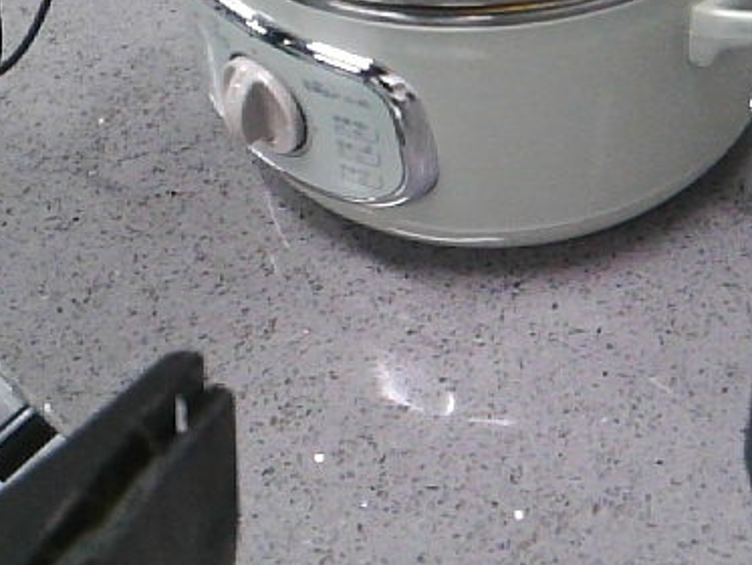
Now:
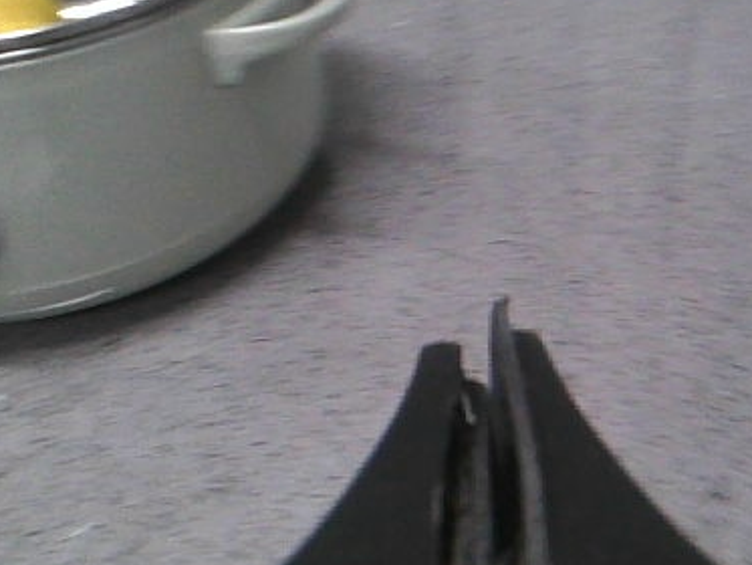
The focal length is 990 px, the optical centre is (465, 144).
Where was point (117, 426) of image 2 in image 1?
[515, 390]
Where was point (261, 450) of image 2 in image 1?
[660, 471]
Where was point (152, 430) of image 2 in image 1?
[549, 407]
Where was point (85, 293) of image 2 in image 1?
[503, 242]
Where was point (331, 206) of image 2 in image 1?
out of view
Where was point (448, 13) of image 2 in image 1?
out of view
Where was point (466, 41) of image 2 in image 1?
out of view
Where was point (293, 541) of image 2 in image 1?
out of view
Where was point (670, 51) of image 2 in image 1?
out of view
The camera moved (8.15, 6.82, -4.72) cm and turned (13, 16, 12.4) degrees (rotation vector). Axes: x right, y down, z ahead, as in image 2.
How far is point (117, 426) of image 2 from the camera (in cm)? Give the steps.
In image 1: (515, 390)
Lens distortion: small
Corrected for the turn = (515, 390) rotated by (-13, -16, -12.4) degrees = (312, 667)
Parallax in y = 667 - 426 = 241 px
Pixels from centre = 667 - 144 = 523 px
Depth = (focal length * move down - pixels from centre * move ahead) / parallax = (990 * 6.82 - 523 * (-4.72)) / 241 = (6751.8 - (-2468.56)) / 241 = 9220.36 / 241 = 38.3 cm
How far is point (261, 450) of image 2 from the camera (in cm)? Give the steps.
In image 1: (660, 471)
Lens distortion: small
Corrected for the turn = (660, 471) rotated by (-13, -16, -12.4) degrees = (484, 706)
Parallax in y = 706 - 450 = 256 px
Pixels from centre = 706 - 144 = 562 px
Depth = (focal length * move down - pixels from centre * move ahead) / parallax = (990 * 6.82 - 562 * (-4.72)) / 256 = (6751.8 - (-2652.64)) / 256 = 9404.44 / 256 = 36.7 cm
